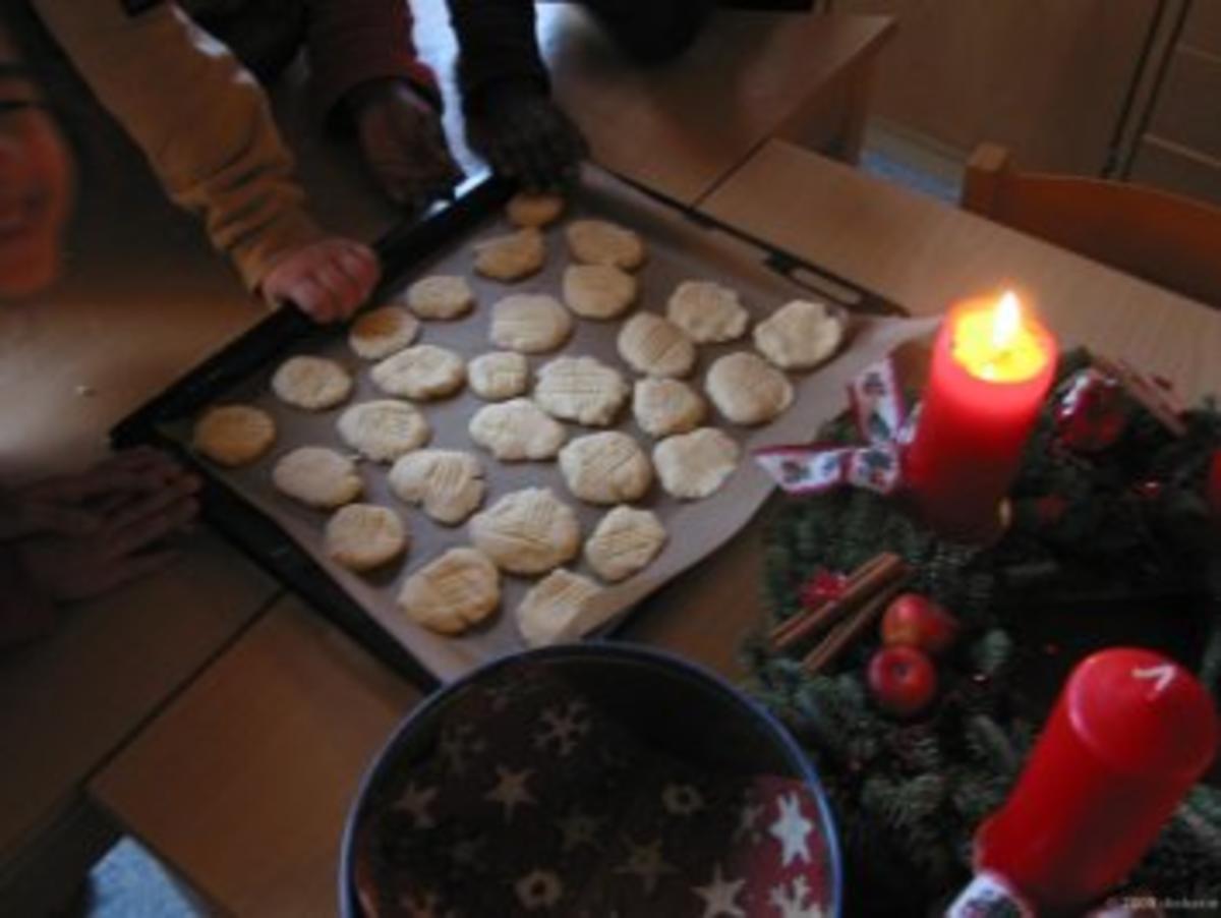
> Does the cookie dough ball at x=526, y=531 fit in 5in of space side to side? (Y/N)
Y.
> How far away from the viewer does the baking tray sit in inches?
39.8in.
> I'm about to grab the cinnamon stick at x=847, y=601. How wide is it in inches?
0.3in.
